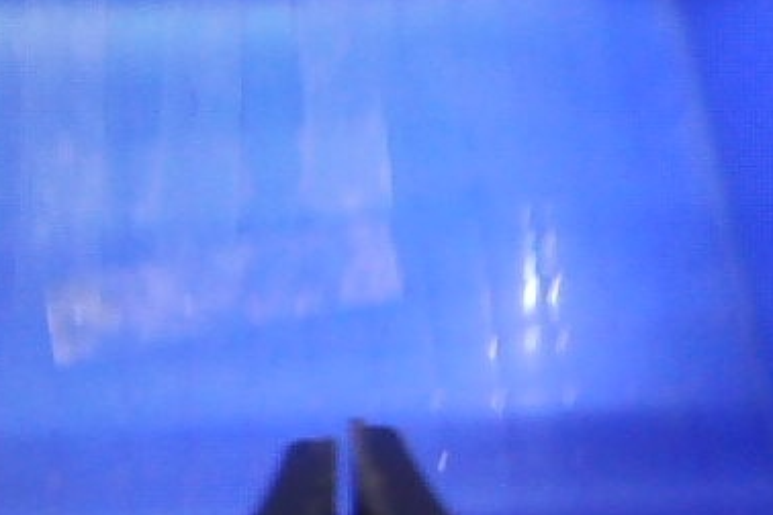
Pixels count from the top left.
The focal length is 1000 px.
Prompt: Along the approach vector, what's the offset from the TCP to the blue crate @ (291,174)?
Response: 24.7 cm

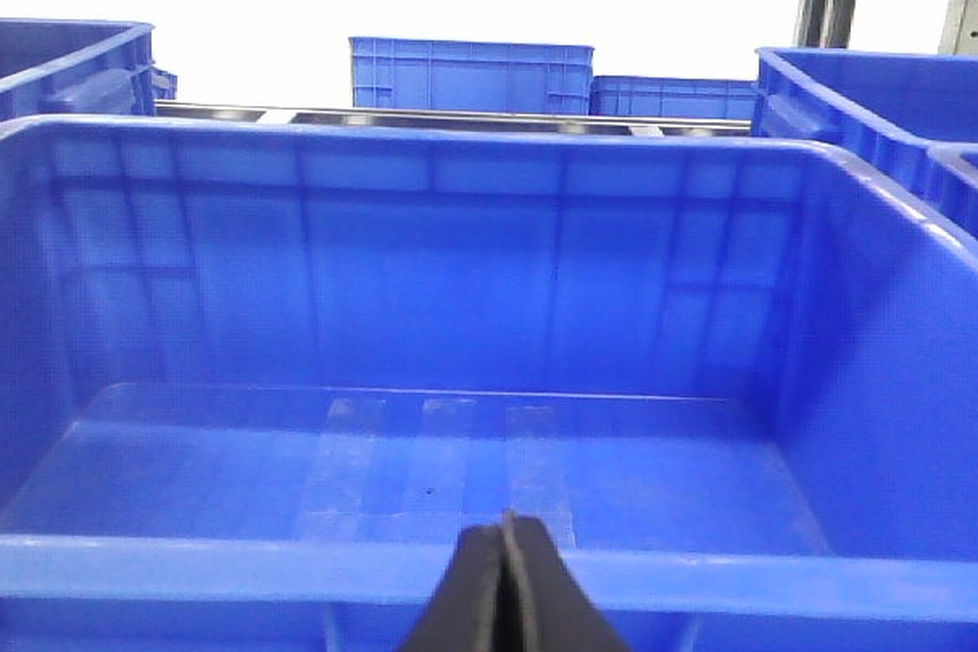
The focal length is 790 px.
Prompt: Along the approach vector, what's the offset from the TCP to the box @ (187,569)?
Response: 4.5 cm

